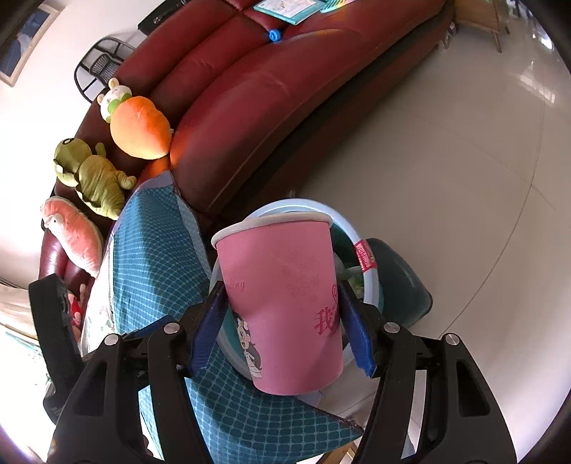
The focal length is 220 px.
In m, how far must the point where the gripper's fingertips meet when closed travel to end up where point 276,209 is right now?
0.169

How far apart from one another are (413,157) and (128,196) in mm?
1121

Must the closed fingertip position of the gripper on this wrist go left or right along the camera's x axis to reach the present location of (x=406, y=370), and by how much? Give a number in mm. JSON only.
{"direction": "right", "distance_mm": 37}

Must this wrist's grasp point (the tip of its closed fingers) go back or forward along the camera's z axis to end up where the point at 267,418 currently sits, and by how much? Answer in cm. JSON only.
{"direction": "forward", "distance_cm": 4.9}

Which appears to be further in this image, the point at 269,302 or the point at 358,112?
the point at 358,112

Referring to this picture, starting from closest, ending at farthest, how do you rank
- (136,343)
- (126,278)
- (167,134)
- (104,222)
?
(136,343) → (126,278) → (167,134) → (104,222)

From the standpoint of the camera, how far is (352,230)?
0.216m

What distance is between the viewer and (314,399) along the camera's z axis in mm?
227

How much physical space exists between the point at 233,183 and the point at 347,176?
0.419 meters

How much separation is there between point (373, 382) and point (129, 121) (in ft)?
4.096

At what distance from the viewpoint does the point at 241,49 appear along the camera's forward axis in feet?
2.438

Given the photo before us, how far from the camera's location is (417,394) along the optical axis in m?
0.384

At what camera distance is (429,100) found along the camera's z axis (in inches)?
25.48

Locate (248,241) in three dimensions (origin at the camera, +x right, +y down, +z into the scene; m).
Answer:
(-0.014, 0.004, 0.089)

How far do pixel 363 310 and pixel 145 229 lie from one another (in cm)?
43.5

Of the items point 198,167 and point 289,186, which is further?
point 289,186

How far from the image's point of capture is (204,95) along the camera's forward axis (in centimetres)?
72.9

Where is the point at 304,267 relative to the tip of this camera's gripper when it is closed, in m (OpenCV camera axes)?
(0.008, -0.022, -0.043)

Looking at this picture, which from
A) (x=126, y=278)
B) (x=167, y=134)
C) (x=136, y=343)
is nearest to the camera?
(x=136, y=343)

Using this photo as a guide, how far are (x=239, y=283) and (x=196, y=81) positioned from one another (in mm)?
1009

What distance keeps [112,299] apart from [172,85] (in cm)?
87.5

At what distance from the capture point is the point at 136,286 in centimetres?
32.7

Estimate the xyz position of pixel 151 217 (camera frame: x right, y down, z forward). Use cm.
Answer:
(-28.8, -2.9, 42.3)

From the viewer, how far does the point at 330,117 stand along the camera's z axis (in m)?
0.587

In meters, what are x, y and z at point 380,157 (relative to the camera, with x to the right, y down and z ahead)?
(0.354, -0.261, 0.700)

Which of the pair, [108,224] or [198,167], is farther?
[108,224]

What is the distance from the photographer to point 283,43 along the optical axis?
0.542 m
